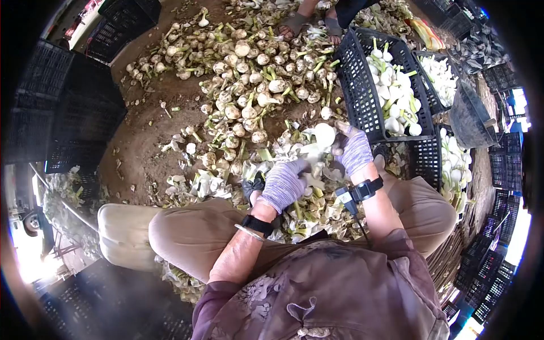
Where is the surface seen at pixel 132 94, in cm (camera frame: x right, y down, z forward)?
(-76.3, -42.5, 66.9)

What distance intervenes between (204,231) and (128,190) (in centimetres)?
73.8

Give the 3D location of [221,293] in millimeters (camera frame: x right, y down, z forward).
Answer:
(-83, 210, 235)

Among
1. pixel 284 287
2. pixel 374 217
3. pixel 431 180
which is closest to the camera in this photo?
pixel 284 287

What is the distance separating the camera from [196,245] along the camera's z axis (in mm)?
281

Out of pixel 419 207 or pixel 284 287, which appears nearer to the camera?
pixel 284 287

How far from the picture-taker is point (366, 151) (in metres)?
0.308

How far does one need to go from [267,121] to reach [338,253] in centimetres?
55.0

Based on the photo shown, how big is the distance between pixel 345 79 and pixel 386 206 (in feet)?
1.850

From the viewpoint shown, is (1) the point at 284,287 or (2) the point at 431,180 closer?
(1) the point at 284,287

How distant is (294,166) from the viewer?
1.071 ft

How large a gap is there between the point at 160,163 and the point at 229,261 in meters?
0.597

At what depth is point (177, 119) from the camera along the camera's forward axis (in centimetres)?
66.2

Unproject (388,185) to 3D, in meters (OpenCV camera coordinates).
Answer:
(0.397, 0.049, 0.485)

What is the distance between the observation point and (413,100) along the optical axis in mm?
447

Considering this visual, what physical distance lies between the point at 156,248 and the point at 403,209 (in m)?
0.629

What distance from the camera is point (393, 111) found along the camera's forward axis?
1.651 ft

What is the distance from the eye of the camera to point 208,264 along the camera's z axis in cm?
29.4

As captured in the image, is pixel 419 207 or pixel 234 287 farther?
pixel 419 207

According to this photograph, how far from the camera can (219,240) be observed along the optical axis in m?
0.314

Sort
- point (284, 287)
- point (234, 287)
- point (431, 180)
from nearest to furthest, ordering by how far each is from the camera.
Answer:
point (284, 287) < point (234, 287) < point (431, 180)

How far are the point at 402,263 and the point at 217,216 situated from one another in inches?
14.39

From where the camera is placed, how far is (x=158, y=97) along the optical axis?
666 millimetres
